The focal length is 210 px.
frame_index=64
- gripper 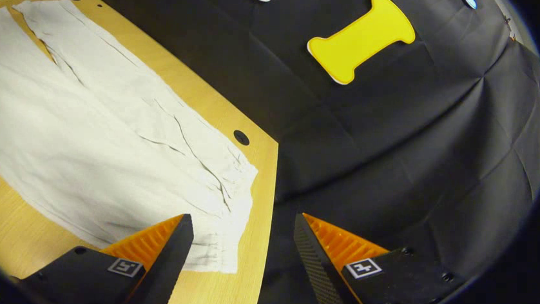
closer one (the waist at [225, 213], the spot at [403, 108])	the waist at [225, 213]
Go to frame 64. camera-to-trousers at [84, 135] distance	7.2 inches
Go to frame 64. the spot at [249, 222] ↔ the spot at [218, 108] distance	13.7 inches
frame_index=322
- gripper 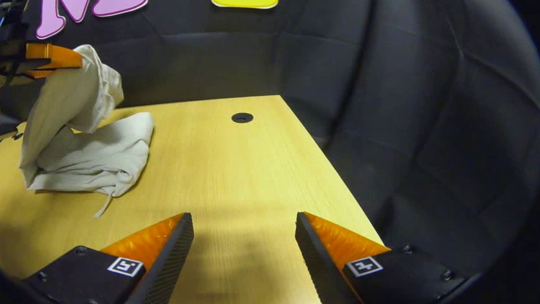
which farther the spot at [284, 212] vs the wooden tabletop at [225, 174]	the wooden tabletop at [225, 174]
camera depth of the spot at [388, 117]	20.1 inches
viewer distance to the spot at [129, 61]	15.8 inches
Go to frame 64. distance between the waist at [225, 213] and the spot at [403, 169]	22.6 inches
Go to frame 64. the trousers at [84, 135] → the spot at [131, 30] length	19.0 inches
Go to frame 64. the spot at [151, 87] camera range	14.3 inches
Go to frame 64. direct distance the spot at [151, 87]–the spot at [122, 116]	5.4 inches
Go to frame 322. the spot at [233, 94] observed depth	23.0 inches
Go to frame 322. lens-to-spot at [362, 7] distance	14.7 inches
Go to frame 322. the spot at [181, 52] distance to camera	17.0 inches
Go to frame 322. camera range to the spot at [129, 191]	11.4 inches
